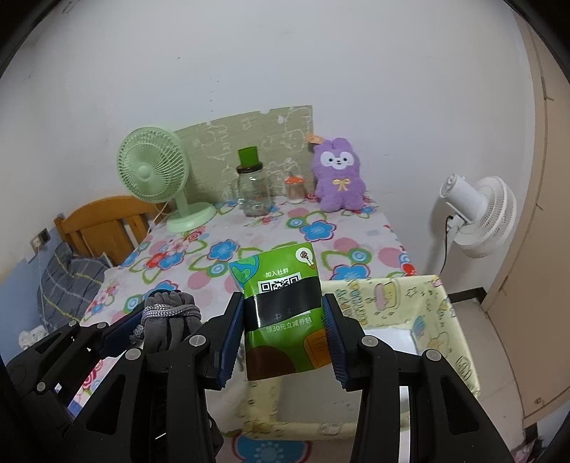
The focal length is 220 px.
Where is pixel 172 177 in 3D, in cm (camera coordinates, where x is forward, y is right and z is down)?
(48.1, -27.7, -16.7)

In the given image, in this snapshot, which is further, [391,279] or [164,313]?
[391,279]

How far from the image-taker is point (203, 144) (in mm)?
630

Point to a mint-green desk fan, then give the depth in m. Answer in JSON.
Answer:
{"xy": [156, 174], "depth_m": 0.458}

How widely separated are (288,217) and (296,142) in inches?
9.50

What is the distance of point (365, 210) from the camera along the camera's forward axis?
0.55 m

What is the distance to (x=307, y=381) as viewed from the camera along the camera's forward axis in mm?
220

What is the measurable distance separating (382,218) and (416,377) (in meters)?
0.51

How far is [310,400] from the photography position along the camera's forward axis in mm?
199

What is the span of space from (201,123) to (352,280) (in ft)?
2.14

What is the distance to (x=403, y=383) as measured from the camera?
0.207 ft

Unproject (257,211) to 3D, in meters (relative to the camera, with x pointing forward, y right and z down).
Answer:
(0.593, -0.071, -0.089)

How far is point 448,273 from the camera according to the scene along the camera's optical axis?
88.9 centimetres

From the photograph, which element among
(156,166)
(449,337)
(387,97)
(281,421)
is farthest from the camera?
(387,97)

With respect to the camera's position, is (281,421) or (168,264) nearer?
(281,421)

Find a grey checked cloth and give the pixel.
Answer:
(67,277)

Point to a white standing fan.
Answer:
(477,213)

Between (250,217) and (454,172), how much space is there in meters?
0.75

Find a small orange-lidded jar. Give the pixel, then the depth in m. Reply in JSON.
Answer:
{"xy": [294, 189], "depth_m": 0.616}

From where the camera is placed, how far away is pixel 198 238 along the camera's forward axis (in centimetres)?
54.9

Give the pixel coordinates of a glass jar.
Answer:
[253, 194]

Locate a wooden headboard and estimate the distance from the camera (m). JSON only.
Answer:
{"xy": [103, 224], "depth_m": 0.786}

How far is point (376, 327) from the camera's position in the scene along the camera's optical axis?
252 millimetres
